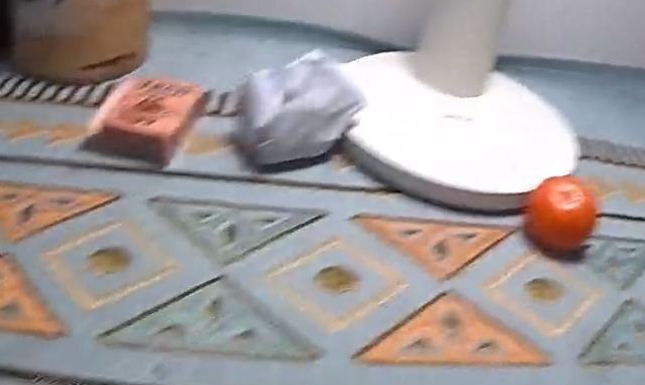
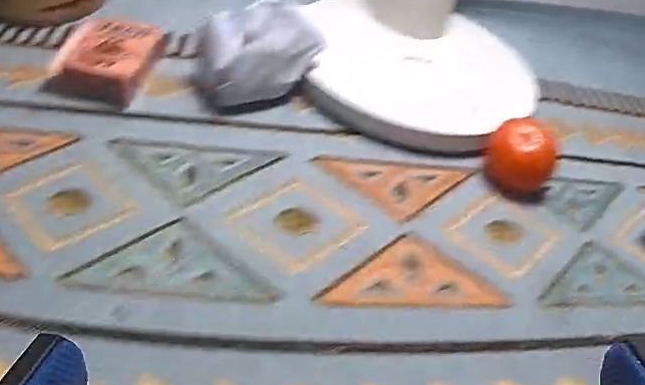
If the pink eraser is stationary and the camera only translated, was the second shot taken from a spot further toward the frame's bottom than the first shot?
yes
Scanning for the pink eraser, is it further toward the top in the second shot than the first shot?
yes
